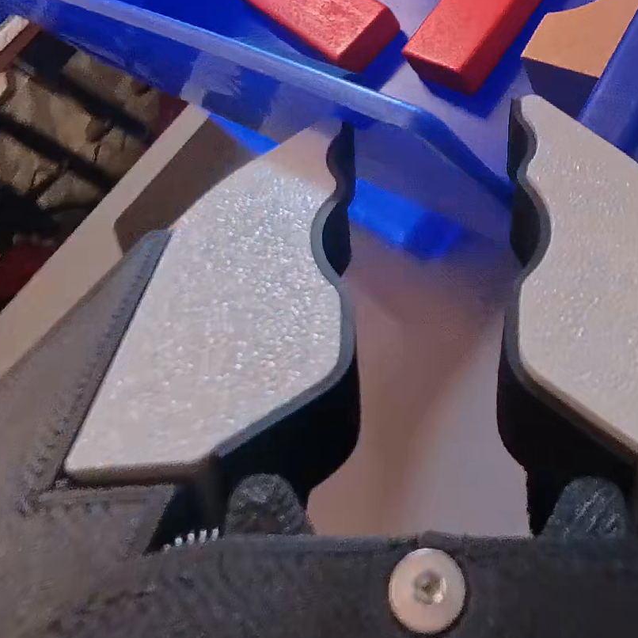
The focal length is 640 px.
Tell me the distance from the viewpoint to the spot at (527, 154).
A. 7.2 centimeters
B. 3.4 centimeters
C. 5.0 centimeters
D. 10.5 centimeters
D.
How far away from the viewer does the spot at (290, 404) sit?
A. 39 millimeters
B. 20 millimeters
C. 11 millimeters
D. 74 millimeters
D.
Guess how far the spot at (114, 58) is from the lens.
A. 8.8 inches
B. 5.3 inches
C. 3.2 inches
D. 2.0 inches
A.
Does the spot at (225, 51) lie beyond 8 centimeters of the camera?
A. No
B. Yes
B.
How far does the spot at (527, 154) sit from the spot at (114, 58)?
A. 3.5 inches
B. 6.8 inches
B.
